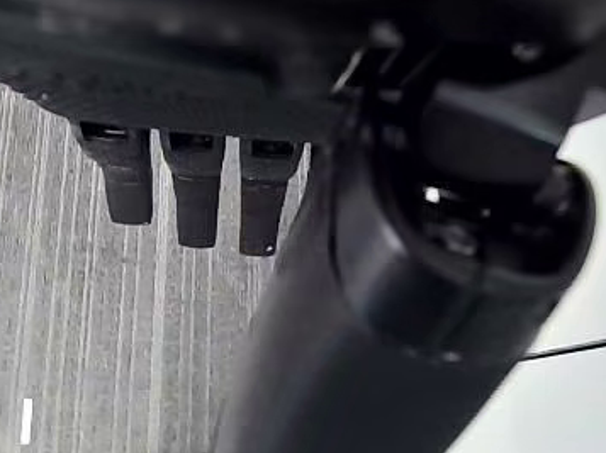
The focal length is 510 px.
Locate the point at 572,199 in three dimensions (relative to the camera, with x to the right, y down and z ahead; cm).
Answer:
(3.0, -0.3, 6.0)

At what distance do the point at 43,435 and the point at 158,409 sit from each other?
0.445ft

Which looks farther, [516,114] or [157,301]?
[157,301]

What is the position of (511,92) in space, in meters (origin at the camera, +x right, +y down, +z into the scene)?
(0.021, -0.014, 0.054)

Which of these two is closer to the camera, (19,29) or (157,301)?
(19,29)

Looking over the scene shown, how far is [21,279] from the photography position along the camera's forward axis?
24.65 inches

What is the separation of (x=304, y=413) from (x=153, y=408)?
60.0 centimetres

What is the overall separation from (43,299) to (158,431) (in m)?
0.22

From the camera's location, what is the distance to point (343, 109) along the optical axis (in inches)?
2.41

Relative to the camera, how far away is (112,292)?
63.2 centimetres

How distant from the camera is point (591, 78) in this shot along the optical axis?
0.06 meters

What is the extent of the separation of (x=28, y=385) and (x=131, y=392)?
0.403ft

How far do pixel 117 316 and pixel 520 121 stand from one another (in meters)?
0.64

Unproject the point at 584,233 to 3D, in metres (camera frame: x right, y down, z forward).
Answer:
(0.031, 0.001, 0.058)

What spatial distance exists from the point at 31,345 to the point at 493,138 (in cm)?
67.1

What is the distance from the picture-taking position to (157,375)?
0.61 metres

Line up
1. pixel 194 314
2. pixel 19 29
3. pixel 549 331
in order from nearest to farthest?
pixel 19 29 → pixel 549 331 → pixel 194 314

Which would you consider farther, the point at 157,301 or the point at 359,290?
the point at 157,301

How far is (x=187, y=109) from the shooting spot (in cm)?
6.9

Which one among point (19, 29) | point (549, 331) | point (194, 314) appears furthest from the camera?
point (194, 314)

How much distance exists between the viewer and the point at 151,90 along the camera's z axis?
0.06m

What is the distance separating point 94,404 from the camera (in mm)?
597

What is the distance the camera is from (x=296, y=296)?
0.201 ft
